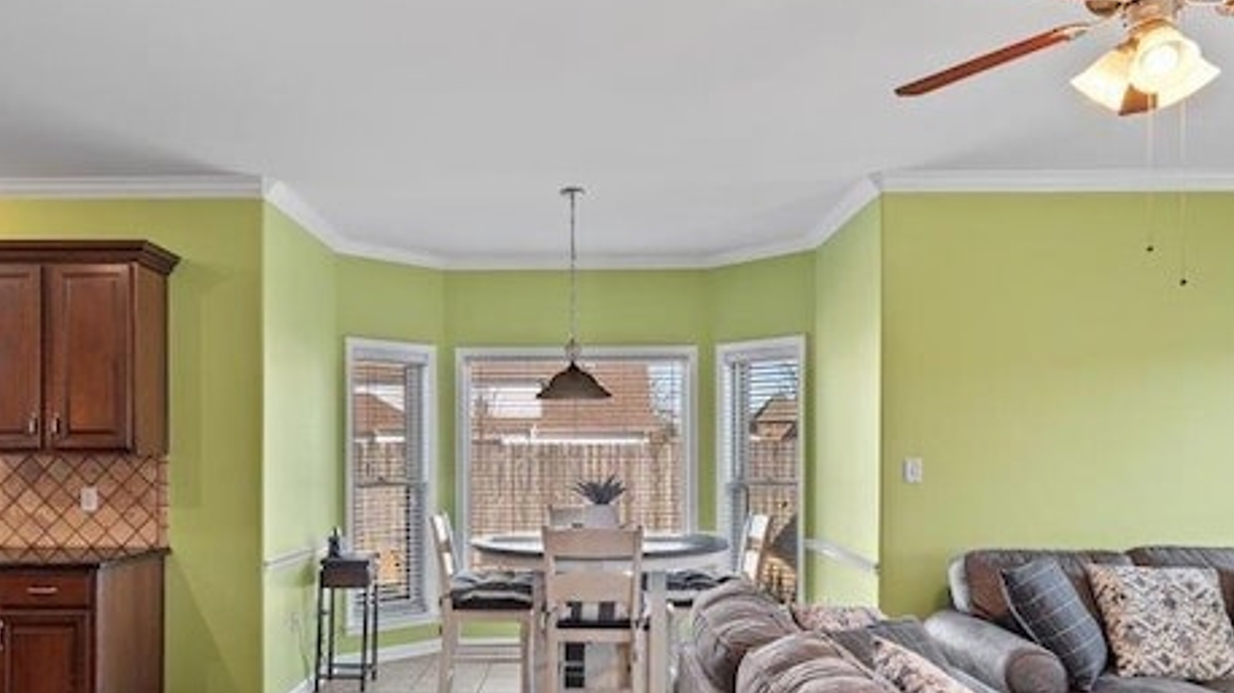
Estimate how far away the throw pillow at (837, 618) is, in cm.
302.3
